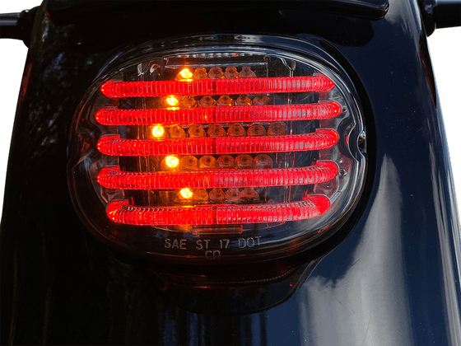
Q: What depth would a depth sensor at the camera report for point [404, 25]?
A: 41 cm
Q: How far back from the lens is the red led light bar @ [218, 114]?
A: 36 cm
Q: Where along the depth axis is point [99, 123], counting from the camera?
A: 39 cm
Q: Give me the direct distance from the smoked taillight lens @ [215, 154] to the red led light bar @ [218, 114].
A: 2 cm
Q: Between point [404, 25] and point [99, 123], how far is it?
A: 17 cm
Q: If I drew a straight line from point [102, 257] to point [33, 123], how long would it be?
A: 8 cm
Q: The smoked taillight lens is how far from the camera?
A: 37 cm
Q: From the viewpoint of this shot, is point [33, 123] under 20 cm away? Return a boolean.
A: false
